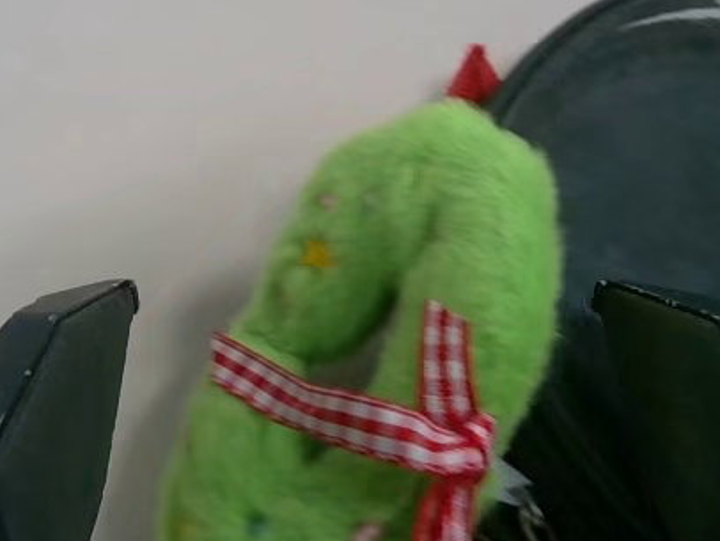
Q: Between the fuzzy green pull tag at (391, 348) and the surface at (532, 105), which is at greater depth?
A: The surface at (532, 105)
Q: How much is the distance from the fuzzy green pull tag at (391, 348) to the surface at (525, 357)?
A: 1.7 cm
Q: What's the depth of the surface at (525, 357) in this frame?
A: 8.6 cm
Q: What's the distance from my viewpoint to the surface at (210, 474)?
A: 9.5 cm
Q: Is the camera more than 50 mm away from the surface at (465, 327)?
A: Yep
